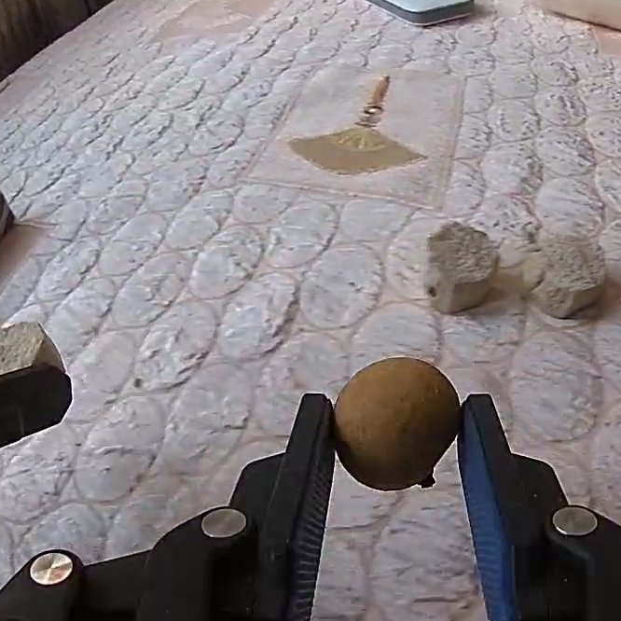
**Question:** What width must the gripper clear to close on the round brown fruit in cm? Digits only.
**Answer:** 2.5

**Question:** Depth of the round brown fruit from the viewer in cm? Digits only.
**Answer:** 10.8

